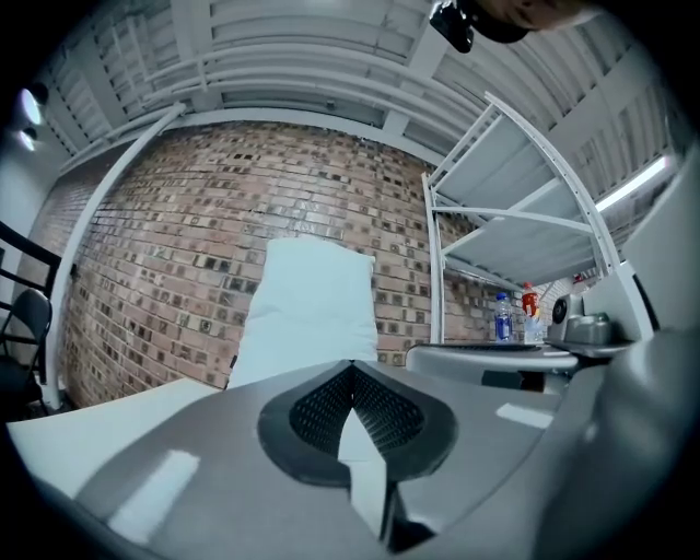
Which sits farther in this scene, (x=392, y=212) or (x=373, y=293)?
(x=392, y=212)

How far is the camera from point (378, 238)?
750 millimetres

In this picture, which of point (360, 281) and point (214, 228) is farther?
point (214, 228)

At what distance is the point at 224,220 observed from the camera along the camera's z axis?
61.4 cm

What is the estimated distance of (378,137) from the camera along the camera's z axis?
1042 millimetres

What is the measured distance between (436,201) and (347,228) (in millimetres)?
553

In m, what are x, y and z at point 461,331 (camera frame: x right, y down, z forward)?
(0.556, 0.261, 0.711)

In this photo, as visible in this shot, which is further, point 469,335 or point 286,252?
point 469,335

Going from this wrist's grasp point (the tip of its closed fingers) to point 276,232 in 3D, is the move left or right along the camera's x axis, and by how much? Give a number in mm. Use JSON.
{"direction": "left", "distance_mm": 317}

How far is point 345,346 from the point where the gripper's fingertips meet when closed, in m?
0.244

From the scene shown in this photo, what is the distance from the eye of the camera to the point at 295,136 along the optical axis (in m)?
0.866

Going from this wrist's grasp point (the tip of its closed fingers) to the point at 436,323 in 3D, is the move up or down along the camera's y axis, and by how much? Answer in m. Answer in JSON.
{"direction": "down", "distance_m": 0.119}

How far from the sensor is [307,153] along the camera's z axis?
2.730ft

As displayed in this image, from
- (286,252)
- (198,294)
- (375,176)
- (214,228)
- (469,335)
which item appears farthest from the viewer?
(375,176)

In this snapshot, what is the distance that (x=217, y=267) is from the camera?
555 millimetres

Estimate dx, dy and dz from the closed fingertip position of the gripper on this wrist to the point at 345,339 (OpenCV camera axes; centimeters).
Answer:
(-1.7, 7.7, 23.4)

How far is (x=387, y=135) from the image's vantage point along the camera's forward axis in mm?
1084

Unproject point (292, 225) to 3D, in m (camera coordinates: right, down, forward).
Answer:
(-0.246, -0.234, 0.676)

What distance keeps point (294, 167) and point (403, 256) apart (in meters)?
0.746

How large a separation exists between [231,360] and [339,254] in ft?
1.739

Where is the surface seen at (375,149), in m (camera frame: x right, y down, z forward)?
(0.186, -0.920, 0.978)

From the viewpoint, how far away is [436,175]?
30.43 inches

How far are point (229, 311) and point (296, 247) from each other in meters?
0.364

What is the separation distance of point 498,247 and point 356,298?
672 millimetres

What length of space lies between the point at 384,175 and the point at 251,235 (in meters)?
0.824

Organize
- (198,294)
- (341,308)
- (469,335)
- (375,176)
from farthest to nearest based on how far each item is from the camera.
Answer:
1. (375,176)
2. (469,335)
3. (198,294)
4. (341,308)

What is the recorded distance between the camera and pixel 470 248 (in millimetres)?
623
